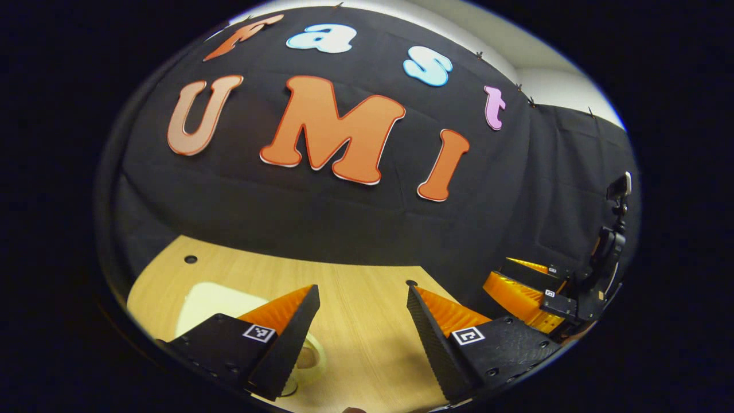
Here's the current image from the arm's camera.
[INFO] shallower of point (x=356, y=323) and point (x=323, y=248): point (x=356, y=323)
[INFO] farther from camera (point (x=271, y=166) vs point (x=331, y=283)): point (x=331, y=283)
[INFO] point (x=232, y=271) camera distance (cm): 50.4
